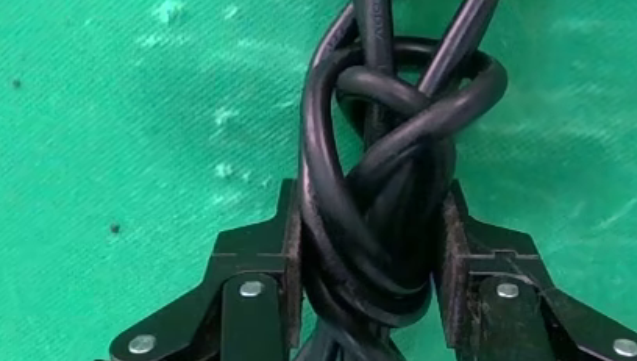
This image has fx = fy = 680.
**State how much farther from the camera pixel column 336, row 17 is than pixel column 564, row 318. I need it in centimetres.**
My estimate is 4.0 cm.

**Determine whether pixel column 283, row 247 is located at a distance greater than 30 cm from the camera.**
No.

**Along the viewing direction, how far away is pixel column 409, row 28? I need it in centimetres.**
17.1 cm.

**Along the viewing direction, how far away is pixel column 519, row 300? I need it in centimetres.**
11.8 cm from the camera.

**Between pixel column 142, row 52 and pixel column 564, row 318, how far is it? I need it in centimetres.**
My estimate is 12.4 cm.

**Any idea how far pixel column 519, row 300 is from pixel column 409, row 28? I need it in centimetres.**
I'd say 8.0 cm.

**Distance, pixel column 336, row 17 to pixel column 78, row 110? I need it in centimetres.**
Just about 7.9 cm.

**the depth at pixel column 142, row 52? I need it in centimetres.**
That's 18.1 cm.

